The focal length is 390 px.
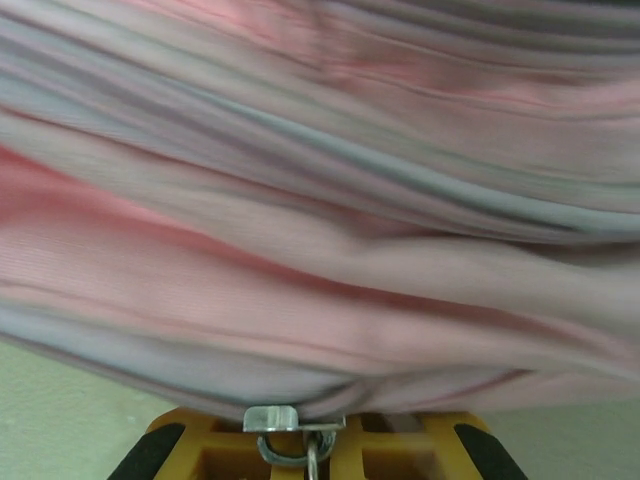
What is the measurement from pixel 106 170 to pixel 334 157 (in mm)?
55

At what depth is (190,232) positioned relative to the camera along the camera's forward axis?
9.3 centimetres

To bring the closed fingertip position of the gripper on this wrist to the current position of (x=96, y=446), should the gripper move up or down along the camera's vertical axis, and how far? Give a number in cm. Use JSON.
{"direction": "down", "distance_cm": 3.4}

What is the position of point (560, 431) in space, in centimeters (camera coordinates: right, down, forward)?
(7.0, 5.7, 11.4)

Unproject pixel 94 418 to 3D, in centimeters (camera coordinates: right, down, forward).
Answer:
(-7.8, 6.1, 13.2)

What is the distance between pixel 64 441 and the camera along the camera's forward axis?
131 mm

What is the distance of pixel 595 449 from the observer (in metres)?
0.111

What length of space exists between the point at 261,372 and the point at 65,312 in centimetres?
4.8

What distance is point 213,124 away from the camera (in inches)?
3.61

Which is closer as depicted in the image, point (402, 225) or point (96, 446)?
point (402, 225)

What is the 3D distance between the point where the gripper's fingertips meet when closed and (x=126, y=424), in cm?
8.0

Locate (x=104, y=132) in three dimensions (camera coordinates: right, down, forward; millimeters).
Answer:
(-53, -26, 95)

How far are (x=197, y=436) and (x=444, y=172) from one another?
7.3 centimetres

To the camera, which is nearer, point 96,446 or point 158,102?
point 158,102

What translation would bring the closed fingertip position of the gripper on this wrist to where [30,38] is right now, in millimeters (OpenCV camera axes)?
(-72, -85, 1)

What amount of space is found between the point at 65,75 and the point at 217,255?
0.059 metres

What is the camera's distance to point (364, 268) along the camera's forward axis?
0.085 meters

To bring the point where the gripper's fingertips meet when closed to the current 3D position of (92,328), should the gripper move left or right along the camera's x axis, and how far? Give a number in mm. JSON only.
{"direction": "left", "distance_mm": 53}

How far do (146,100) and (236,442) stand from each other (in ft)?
0.257

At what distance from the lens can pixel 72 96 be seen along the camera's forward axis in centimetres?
9.5

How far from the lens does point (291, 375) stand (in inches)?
3.04

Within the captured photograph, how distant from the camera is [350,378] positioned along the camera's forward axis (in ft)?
0.253

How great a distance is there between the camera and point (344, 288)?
8.7cm

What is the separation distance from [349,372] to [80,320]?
6.1 centimetres

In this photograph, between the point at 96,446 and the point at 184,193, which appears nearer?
the point at 184,193
